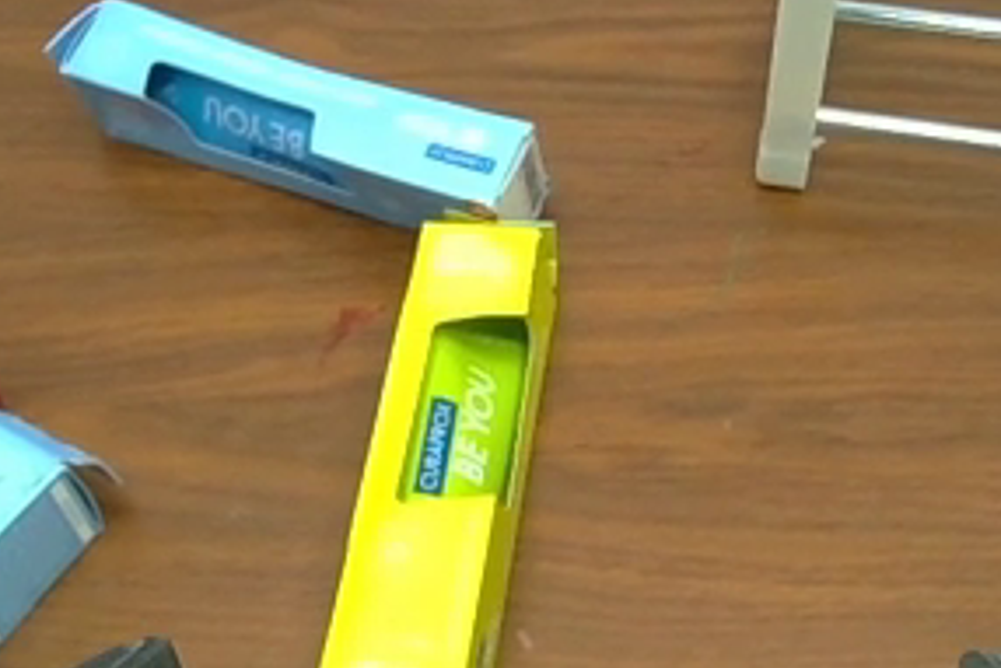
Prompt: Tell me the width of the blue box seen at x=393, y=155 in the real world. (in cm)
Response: 4.2 cm.

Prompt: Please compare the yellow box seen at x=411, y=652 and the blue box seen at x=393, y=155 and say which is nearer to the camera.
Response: The yellow box.

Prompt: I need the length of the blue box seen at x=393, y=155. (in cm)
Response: 17.3 cm.

